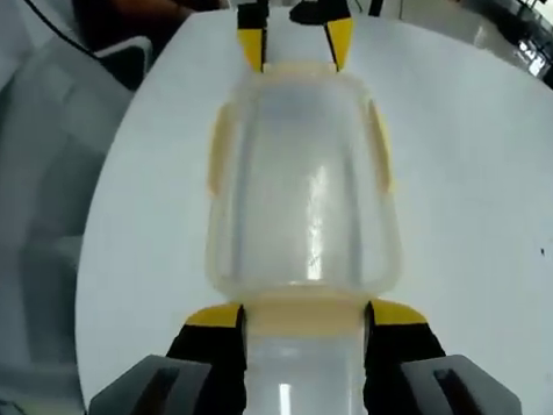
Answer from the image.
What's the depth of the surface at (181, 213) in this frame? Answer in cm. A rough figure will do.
Depth: 23 cm.
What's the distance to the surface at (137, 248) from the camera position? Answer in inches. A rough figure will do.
The surface at (137, 248) sits about 9 in away.
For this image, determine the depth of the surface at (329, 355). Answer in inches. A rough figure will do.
7 in or so.
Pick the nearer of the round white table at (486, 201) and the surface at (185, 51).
The round white table at (486, 201).
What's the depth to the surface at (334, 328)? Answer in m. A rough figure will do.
Its depth is about 0.11 m.
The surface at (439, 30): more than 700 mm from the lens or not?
yes
